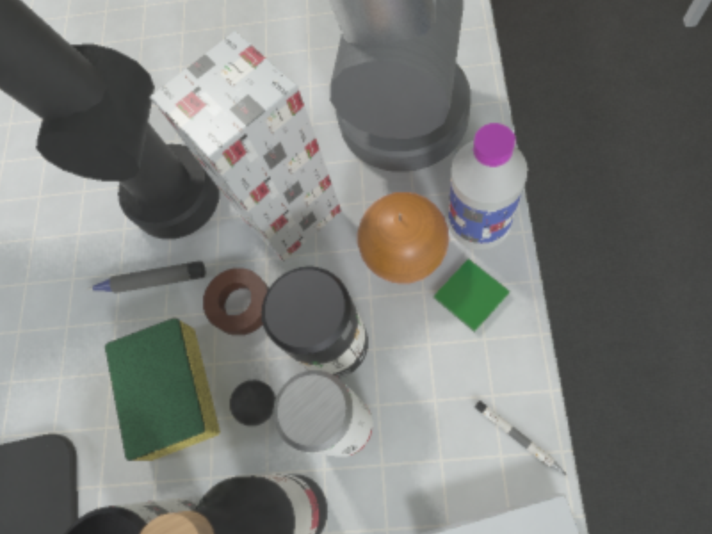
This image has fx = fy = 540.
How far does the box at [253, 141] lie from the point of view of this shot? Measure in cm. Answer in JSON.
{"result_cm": 38.1}
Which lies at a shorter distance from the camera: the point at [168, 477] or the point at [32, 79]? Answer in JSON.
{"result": "point at [32, 79]"}
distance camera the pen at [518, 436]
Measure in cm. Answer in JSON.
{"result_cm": 44.4}
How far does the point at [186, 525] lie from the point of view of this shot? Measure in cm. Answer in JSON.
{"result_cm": 24.4}
